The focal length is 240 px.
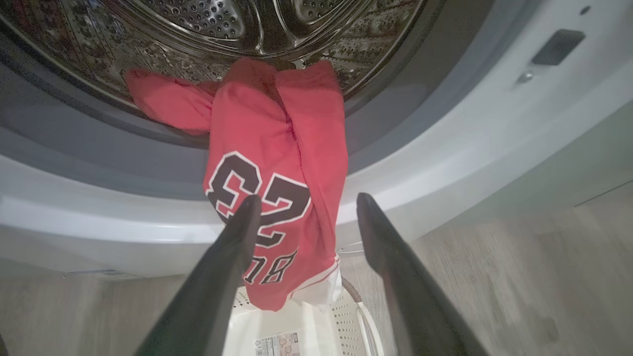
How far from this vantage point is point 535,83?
0.171 meters

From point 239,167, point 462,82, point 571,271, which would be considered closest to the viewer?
point 462,82

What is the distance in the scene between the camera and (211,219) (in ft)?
0.958

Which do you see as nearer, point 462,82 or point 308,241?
point 462,82

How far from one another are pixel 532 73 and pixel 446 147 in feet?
0.276

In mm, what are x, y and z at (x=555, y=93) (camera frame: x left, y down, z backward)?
(-179, -71, -173)

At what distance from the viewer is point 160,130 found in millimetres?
246

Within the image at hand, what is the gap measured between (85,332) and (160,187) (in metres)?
0.450

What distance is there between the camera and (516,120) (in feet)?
0.653

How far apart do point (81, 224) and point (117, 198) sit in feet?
0.188

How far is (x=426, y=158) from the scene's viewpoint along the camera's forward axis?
9.71 inches

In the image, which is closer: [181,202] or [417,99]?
[417,99]

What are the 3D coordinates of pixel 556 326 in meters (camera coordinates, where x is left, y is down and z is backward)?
(-0.604, 0.349, -0.574)

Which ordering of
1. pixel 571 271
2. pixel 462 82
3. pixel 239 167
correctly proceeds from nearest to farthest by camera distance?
pixel 462 82 → pixel 239 167 → pixel 571 271

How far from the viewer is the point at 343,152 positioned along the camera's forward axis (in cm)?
21.2

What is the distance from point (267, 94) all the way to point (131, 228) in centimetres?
21.0

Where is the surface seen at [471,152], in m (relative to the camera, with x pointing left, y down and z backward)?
(-0.150, -0.035, -0.232)

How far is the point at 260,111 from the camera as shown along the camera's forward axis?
21.6 cm

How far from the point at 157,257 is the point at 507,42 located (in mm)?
436

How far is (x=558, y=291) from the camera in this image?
0.621m

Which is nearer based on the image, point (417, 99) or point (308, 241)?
point (417, 99)

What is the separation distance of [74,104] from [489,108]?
0.343 m

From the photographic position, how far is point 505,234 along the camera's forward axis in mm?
687
